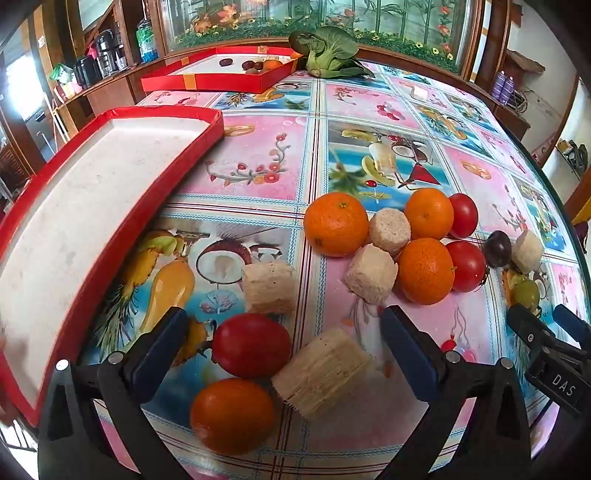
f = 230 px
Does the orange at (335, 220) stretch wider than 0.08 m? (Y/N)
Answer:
N
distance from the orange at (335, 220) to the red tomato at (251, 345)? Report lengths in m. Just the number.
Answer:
0.070
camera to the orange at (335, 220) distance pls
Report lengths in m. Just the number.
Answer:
0.111
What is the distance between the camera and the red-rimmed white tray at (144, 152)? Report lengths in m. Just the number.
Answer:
0.187
